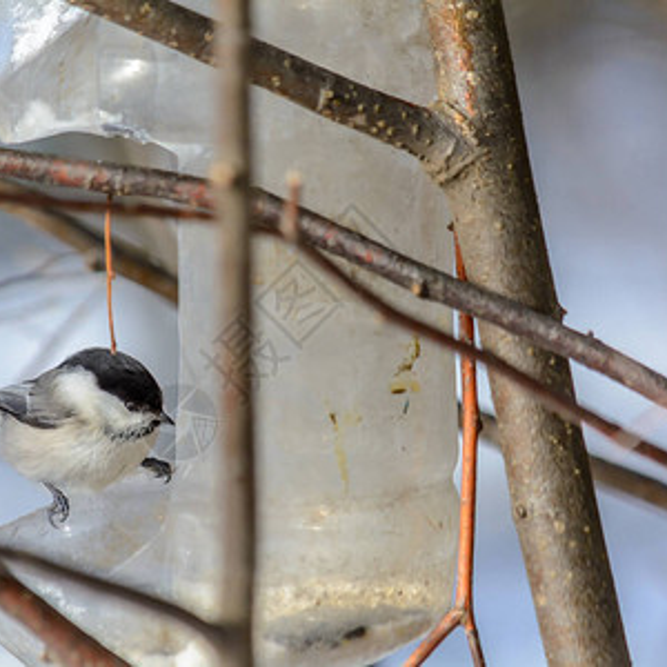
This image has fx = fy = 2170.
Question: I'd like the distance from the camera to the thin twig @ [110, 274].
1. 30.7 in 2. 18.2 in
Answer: 1

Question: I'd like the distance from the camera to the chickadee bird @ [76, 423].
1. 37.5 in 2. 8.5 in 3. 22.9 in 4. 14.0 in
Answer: 1

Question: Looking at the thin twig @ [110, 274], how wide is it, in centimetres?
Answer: 0.3 cm

